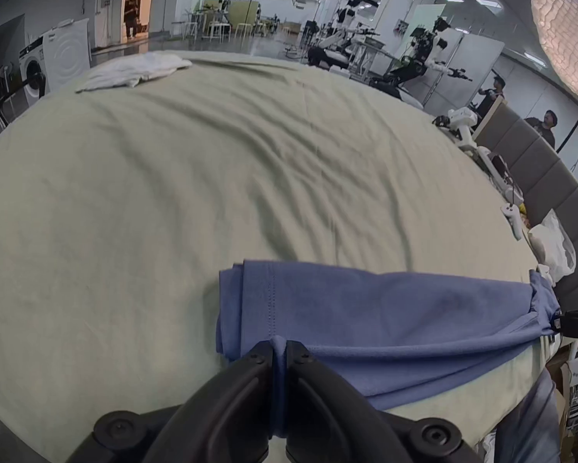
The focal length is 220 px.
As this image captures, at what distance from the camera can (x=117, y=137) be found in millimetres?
219

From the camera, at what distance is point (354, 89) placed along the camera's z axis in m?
0.633

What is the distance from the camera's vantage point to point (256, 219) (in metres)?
0.189

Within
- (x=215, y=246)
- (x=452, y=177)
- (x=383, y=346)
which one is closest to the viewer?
(x=383, y=346)

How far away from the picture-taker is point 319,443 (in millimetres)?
54

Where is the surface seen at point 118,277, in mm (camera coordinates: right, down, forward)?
(-126, 31, 127)

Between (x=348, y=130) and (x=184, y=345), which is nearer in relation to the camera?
(x=184, y=345)

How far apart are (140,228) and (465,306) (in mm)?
319

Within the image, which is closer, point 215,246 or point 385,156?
point 215,246

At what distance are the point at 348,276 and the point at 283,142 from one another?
203 mm

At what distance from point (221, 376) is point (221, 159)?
8.44 inches

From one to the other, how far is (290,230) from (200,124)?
0.207 meters

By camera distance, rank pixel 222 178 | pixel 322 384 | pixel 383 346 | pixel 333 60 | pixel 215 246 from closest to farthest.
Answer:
pixel 322 384, pixel 383 346, pixel 215 246, pixel 222 178, pixel 333 60

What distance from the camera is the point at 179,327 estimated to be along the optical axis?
0.399ft

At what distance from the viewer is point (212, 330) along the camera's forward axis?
0.416 ft

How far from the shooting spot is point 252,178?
220 millimetres

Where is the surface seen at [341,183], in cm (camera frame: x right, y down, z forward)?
(6.3, -5.8, 25.5)

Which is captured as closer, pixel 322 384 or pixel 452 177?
pixel 322 384

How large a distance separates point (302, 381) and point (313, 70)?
914mm

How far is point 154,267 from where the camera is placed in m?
0.140

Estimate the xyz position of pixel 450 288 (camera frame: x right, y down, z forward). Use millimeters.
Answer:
(160, 53, 174)

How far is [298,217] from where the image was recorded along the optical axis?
20.3cm

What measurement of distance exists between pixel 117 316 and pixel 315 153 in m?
0.280
